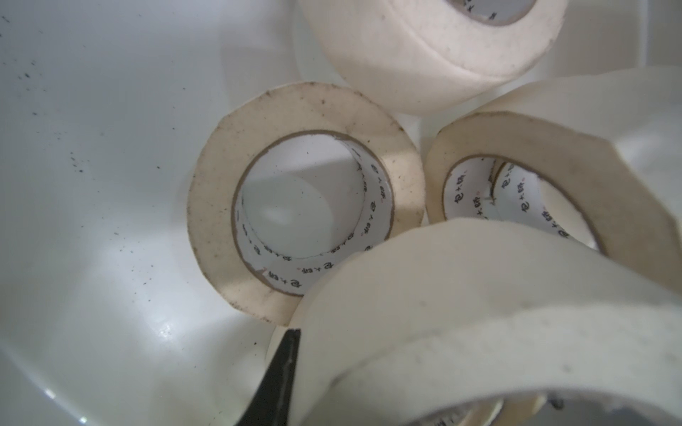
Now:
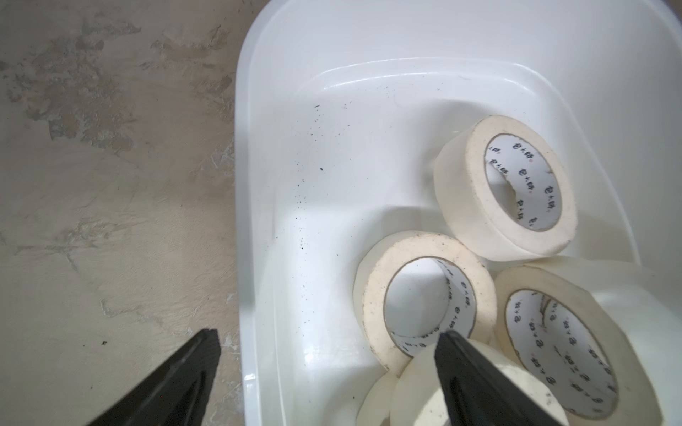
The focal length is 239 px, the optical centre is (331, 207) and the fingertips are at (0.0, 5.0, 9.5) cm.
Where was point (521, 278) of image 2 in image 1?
[469, 139]
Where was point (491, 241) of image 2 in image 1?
[402, 65]
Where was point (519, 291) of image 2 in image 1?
[465, 161]
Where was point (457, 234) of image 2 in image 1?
[344, 71]
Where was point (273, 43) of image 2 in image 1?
out of view
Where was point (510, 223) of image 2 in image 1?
[440, 11]
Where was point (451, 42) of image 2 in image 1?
out of view
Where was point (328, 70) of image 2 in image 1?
out of view
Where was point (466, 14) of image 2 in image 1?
out of view
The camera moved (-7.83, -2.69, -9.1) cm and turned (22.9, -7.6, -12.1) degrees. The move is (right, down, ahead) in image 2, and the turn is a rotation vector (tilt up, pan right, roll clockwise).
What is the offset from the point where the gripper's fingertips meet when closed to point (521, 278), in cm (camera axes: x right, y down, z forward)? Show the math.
Match in image 1: (469, 139)
Lens distortion: small
Without the rotation = (469, 139) rotated by (-22.9, 7.6, 12.1) degrees = (516, 271)
Shift in y = 271 - 278 = -7 px, too small to triangulate
Estimated depth ≈ 19.3 cm
Right of the camera ≈ 15.4 cm
Down from the camera ≈ 5.4 cm
From the fingertips = (right, down, depth) - fingertips = (15.4, 5.4, 19.3) - (0.0, 5.0, 9.5) = (15.4, 0.4, 9.8) cm
Is that point where the fingertips would close? no
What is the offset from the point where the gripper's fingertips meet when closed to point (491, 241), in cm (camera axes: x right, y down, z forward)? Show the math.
Match in image 1: (402, 65)
Lens distortion: small, but non-square pixels can throw off triangulation
Estimated depth ≈ 17.5 cm
Right of the camera = (x - centre x) * depth / focal length = (491 - 331) * 17.5 / 239 = 11.7 cm
Down from the camera = (y - centre y) * depth / focal length = (241 - 207) * 17.5 / 239 = 2.5 cm
From the fingertips = (right, down, depth) - fingertips = (11.7, 2.5, 17.5) - (0.0, 5.0, 9.5) = (11.7, -2.5, 8.0) cm
Is that point where the fingertips would close? no
